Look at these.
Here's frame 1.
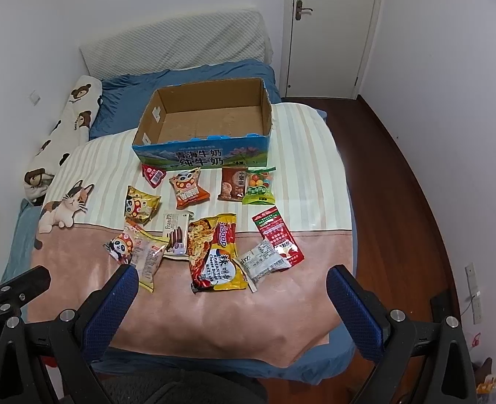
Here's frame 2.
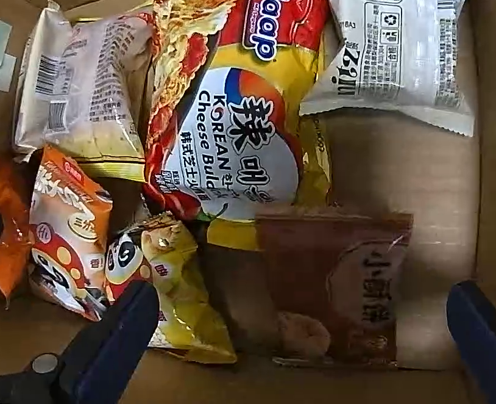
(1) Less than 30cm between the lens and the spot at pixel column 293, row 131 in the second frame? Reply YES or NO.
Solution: YES
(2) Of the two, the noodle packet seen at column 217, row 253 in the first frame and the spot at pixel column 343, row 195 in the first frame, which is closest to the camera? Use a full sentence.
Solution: The noodle packet seen at column 217, row 253 in the first frame and the spot at pixel column 343, row 195 in the first frame differ in depth, and the closer of them is the noodle packet seen at column 217, row 253 in the first frame.
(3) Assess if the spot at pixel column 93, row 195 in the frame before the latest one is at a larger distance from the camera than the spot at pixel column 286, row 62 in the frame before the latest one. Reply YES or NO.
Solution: NO
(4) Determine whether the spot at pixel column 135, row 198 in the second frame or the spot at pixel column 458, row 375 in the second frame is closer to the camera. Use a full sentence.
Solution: In the depth comparison of the spot at pixel column 135, row 198 in the second frame and the spot at pixel column 458, row 375 in the second frame, the closer one is the spot at pixel column 458, row 375 in the second frame.
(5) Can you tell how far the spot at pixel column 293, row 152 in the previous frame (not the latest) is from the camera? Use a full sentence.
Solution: The camera depth at the spot at pixel column 293, row 152 in the previous frame (not the latest) is 62.6cm.
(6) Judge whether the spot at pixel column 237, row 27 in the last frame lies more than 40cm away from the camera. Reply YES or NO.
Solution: NO
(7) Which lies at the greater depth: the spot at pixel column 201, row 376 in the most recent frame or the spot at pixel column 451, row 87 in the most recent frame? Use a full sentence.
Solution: Between the spot at pixel column 201, row 376 in the most recent frame and the spot at pixel column 451, row 87 in the most recent frame, the greater distance from the camera belongs to the spot at pixel column 201, row 376 in the most recent frame.
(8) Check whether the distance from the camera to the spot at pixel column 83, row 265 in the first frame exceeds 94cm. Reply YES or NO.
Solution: NO
